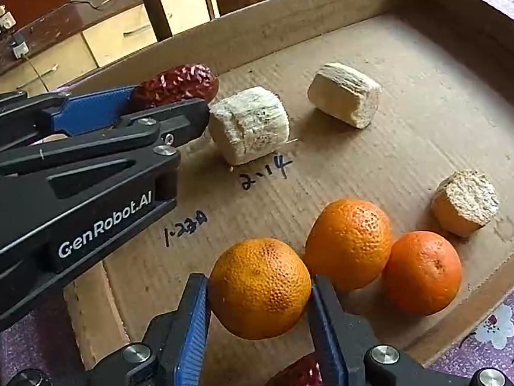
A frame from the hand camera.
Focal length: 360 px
Which has less clearance from the photo's top edge, the red date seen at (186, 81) or the orange seen at (259, 284)?

the red date

After flipping this image so top swaps with bottom, is the tray seen at (475, 92) on the right or left?

right

With y measured upward from the image's bottom edge, which of the red date or the orange seen at (259, 284) comes first when sorting by y ascending?

the orange

Is `depth(the orange seen at (259, 284)) - depth(the red date)` positive or negative?

negative

Dragging both straight at the camera, does the red date reach it before the orange seen at (259, 284)?

no

To push the tray seen at (475, 92) off the nearer of the photo's left and right edges, which side of it do I poke, right or left?

left

